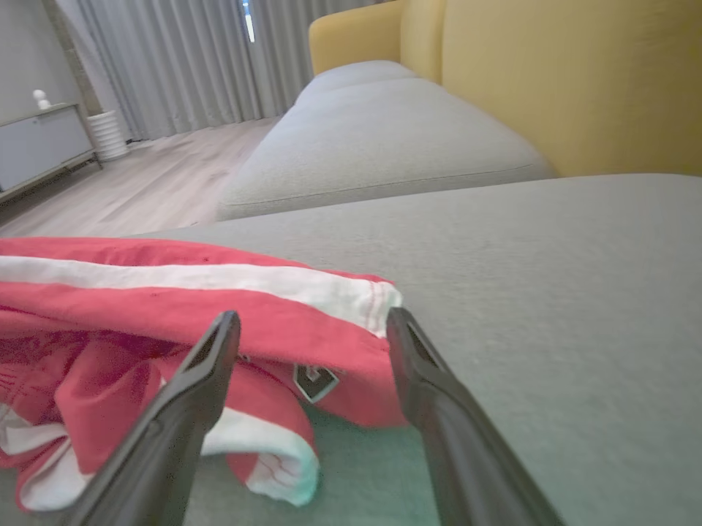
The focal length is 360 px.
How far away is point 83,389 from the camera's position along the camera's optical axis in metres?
0.139

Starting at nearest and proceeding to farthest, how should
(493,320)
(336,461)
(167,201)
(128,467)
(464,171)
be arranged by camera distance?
(128,467) < (336,461) < (493,320) < (464,171) < (167,201)

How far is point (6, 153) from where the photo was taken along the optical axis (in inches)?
72.92

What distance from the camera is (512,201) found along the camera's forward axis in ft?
1.170

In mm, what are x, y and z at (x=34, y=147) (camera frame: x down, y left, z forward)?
(-732, 1961, 2040)

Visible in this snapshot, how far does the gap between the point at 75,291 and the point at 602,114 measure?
2.062ft

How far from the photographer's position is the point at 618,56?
487 mm

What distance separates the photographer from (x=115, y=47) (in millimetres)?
3164

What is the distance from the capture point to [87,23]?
305.5cm

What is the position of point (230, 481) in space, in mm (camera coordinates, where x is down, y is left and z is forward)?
(96, 52, 145)

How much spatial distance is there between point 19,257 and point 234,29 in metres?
3.722

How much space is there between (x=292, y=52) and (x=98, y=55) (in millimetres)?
1812

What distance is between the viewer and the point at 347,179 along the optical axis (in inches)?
23.28

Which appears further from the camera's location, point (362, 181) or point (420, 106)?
point (420, 106)

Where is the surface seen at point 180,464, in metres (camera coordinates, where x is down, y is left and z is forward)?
(0.040, 0.033, 0.064)

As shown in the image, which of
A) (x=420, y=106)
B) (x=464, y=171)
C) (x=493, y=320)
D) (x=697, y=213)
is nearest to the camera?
(x=493, y=320)

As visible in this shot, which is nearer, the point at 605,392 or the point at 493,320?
the point at 605,392

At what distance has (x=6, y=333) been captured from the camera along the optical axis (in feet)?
0.480

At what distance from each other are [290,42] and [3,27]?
2125 millimetres

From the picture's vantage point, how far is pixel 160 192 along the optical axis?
189.8 centimetres

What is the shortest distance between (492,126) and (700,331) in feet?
1.958

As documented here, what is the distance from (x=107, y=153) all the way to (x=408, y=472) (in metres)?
3.535
